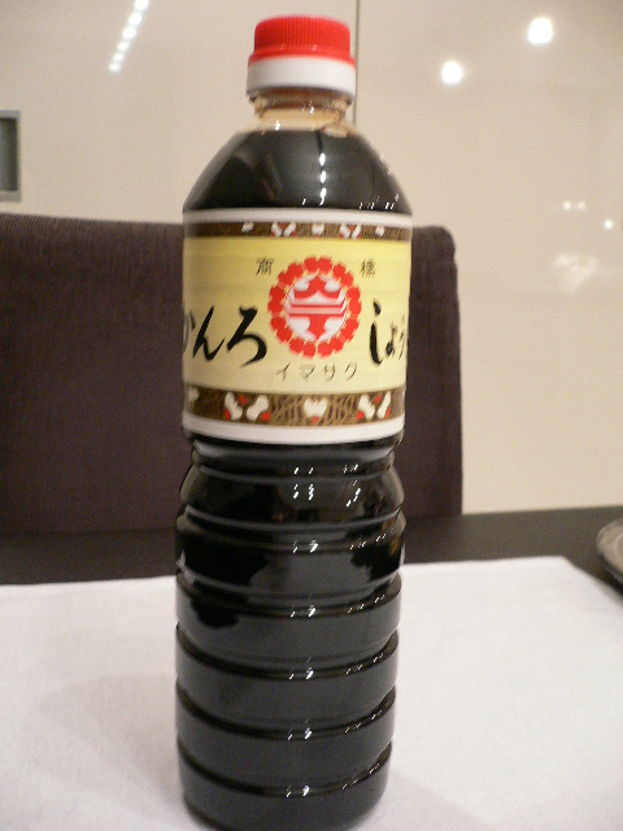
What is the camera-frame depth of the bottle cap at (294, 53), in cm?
27.8
